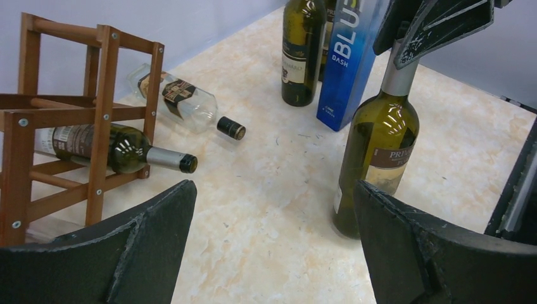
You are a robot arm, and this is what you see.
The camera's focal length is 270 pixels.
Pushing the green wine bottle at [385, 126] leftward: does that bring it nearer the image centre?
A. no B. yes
B
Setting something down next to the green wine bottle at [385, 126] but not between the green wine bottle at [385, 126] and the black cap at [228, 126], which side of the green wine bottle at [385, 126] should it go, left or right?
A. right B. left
A
